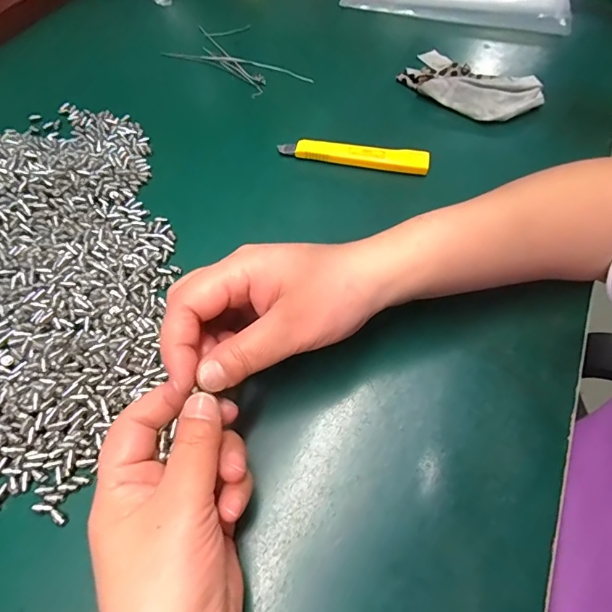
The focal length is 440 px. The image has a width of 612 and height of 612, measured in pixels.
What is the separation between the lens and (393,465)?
0.837 ft

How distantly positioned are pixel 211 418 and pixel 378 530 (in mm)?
110

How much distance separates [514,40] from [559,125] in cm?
15.1

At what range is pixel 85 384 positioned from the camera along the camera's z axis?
0.894ft

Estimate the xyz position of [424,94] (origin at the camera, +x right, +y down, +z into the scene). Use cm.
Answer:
(11.7, -20.8, 41.7)

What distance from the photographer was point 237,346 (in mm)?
217

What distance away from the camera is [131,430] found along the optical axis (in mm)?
216

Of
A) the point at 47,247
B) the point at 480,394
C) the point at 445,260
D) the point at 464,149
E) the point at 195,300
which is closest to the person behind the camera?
the point at 195,300

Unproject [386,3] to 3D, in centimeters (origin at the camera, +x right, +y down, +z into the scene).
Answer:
(9.8, -36.5, 50.4)

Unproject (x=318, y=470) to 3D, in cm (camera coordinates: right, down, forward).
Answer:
(0.8, 9.2, 25.4)

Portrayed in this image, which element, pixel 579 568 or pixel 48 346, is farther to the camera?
pixel 48 346

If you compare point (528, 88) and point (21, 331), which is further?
point (528, 88)

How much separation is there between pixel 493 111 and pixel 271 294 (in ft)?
1.030

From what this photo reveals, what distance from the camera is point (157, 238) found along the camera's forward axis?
0.332 meters

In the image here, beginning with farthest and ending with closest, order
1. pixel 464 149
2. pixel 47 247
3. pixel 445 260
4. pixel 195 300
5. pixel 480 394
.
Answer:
pixel 464 149, pixel 47 247, pixel 480 394, pixel 445 260, pixel 195 300

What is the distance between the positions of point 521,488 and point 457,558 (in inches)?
2.07

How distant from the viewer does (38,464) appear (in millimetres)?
255

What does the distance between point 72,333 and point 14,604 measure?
14.1 cm

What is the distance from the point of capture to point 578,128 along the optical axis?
1.320 ft

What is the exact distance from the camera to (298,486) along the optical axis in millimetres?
251

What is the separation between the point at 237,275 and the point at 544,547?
211 mm

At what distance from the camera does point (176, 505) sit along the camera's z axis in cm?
18.8

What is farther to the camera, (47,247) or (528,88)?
(528,88)
